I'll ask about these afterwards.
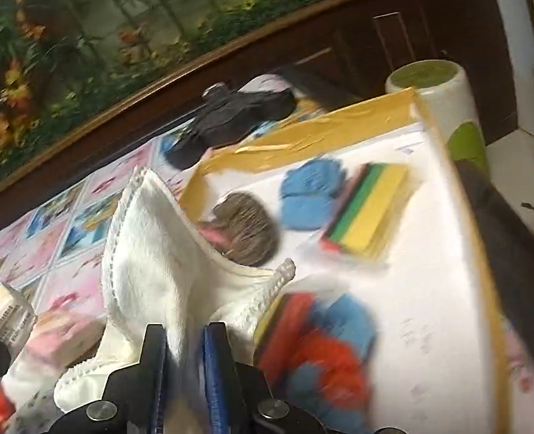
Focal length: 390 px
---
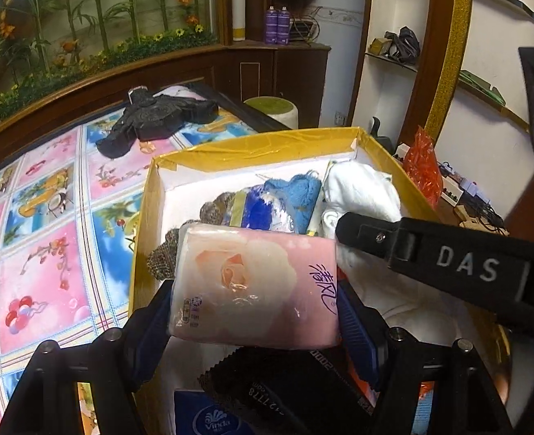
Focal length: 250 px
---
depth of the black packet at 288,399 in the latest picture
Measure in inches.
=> 3.4 inches
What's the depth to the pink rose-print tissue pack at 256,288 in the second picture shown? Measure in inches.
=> 3.8 inches
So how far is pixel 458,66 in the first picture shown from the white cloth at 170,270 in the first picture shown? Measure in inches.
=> 50.0 inches
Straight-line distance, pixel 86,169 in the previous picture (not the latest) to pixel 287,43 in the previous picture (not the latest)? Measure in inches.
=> 31.8 inches
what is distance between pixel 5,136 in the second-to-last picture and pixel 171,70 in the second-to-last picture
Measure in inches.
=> 27.4 inches
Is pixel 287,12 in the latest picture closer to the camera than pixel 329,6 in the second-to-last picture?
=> yes
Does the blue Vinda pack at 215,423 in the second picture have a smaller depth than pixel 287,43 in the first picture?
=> yes
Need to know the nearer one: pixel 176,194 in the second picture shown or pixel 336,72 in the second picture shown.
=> pixel 176,194 in the second picture shown
